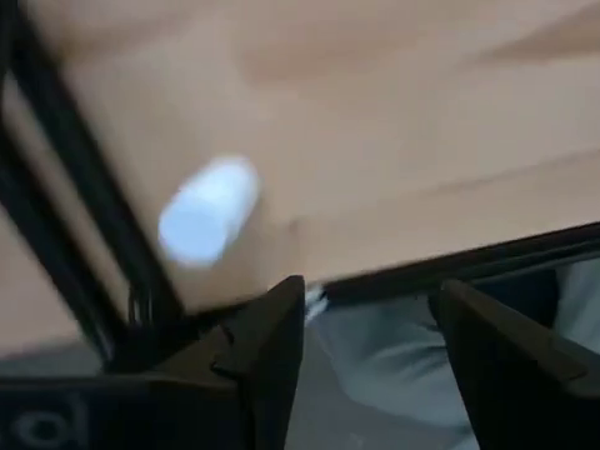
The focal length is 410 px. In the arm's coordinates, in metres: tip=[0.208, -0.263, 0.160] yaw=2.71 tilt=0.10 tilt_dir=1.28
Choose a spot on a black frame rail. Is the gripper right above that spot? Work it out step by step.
Black frame rail: pixel (105, 203)
Where the gripper would land: (352, 140)
Offset right in the picture ≈ -0.171 m
Offset up in the picture ≈ -0.037 m
Picture right, in the arm's axes = (cos(yaw), sin(yaw)) = (cos(2.71), sin(2.71)) = (-0.908, 0.418)
Picture up, in the arm's axes = (-sin(yaw), cos(yaw)) = (-0.418, -0.908)
Move = offset right × picture right + offset up × picture up = -0.171 × (-0.908, 0.418) + (-0.037) × (-0.418, -0.908) = (0.171, -0.038) m
Goal = tip + move = (0.208, -0.263) + (0.171, -0.038) = (0.379, -0.301) m
Length of the move = √(0.171² + (-0.038)²) = 0.175 m
Lined up (within 0.02 m)? 0.175 ≥ 0.02, so no
